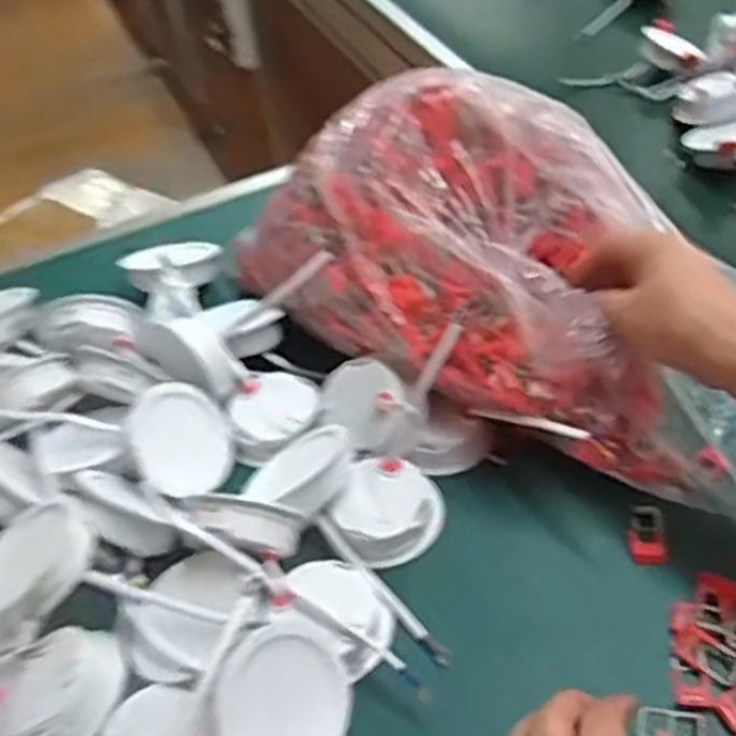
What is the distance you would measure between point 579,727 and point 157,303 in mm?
401

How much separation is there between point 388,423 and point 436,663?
148 mm

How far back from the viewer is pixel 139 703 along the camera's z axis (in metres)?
0.45

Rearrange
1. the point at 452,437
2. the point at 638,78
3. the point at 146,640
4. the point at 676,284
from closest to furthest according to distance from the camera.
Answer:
1. the point at 676,284
2. the point at 146,640
3. the point at 452,437
4. the point at 638,78

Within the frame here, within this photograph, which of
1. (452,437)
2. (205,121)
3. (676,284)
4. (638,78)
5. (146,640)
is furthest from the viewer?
(205,121)

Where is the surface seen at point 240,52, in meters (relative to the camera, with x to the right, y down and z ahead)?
(-0.250, -0.638, 1.709)

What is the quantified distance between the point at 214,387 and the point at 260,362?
62 millimetres

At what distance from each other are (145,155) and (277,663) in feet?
8.06

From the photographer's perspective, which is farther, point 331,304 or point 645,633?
point 331,304

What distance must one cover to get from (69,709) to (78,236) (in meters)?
0.85

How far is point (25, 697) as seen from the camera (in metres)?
0.44

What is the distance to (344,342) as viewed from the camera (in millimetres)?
564

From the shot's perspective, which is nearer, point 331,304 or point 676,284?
point 676,284

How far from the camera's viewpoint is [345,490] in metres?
0.52

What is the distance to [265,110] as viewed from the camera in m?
1.94

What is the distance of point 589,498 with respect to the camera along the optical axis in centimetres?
51.5

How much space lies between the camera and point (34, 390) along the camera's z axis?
589 millimetres

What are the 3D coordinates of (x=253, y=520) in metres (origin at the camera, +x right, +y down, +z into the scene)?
(-0.061, 0.084, 0.476)

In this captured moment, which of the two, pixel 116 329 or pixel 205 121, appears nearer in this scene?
pixel 116 329

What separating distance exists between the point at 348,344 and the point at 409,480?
10.2 centimetres

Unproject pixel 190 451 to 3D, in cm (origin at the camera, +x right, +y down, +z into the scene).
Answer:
(-11.1, 5.3, 55.6)

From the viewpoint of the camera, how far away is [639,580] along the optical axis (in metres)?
0.47

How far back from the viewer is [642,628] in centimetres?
45.4
